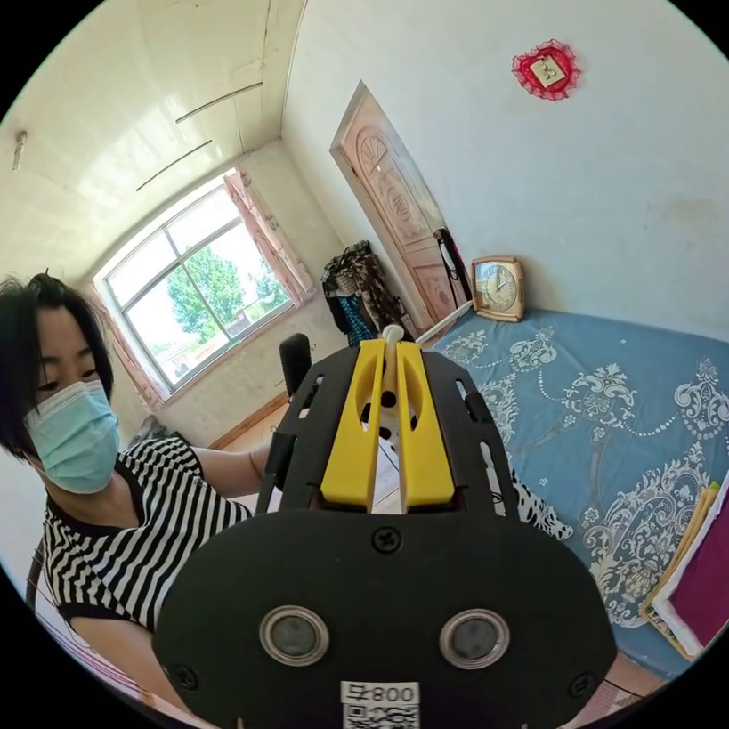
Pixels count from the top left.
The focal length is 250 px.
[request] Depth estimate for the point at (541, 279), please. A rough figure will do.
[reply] Approximately 107 cm.
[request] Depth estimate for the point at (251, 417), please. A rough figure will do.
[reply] Approximately 365 cm.
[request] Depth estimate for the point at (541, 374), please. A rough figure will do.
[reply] Approximately 88 cm.
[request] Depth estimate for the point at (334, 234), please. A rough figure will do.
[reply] Approximately 332 cm.
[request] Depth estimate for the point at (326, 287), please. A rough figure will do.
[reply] Approximately 287 cm.
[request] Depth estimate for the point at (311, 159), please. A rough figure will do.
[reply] Approximately 243 cm.
